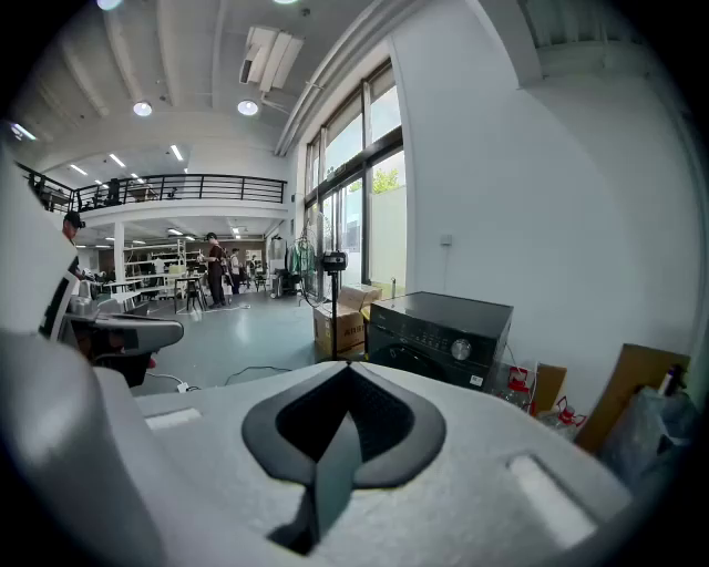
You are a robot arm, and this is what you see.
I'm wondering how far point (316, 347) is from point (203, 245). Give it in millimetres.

~5095 millimetres

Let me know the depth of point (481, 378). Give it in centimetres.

~40.3 centimetres

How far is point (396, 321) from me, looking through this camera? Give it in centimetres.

~69.2 centimetres

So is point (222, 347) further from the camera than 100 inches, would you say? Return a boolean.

false

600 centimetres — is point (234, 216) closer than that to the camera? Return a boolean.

true

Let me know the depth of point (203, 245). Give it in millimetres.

~4096 millimetres

